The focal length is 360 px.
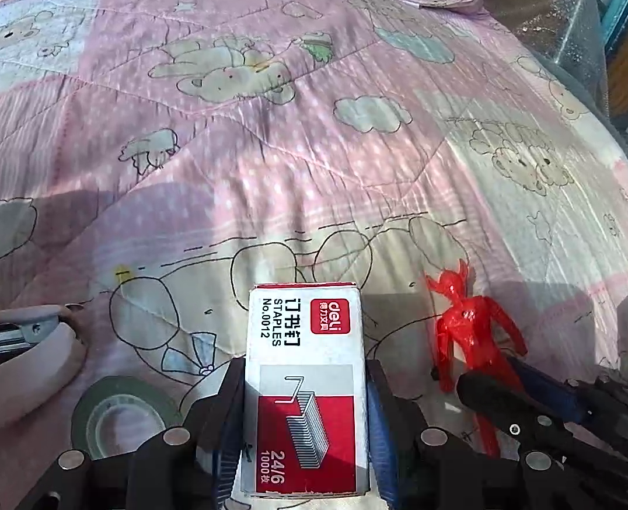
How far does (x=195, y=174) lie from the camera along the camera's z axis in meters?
0.184

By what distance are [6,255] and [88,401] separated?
0.091m

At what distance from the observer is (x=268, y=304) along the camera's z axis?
11.6 cm

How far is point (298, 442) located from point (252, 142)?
17.0cm

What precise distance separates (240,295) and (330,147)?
0.379 ft

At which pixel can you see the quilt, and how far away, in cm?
(247, 114), 21.8 cm

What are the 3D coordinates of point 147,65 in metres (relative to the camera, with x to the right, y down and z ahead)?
(-0.126, -0.149, 0.228)

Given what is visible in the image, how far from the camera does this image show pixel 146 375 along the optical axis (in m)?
0.129

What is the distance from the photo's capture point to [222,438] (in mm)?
75

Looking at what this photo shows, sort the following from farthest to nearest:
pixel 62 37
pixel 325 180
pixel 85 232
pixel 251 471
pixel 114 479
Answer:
pixel 62 37 → pixel 325 180 → pixel 85 232 → pixel 251 471 → pixel 114 479

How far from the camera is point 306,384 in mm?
102

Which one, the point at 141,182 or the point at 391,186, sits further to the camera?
the point at 391,186

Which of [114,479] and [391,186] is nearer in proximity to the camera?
[114,479]

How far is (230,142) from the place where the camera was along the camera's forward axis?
0.203 m

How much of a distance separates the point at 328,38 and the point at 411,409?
32.9cm

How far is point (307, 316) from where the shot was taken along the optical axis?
0.113 meters

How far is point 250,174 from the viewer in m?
0.195

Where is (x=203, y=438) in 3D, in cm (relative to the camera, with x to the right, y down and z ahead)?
(-2.6, 4.3, 7.3)
